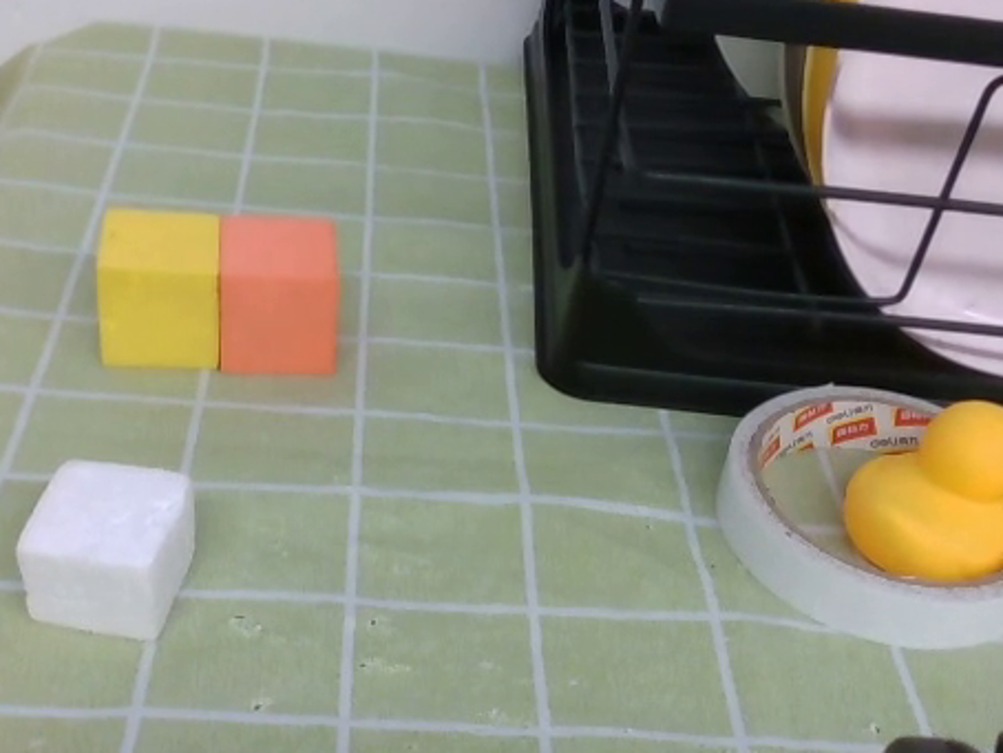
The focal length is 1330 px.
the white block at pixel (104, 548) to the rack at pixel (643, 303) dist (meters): 0.170
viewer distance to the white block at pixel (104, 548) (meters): 0.291
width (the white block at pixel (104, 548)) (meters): 0.039
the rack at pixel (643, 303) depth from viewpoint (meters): 0.379
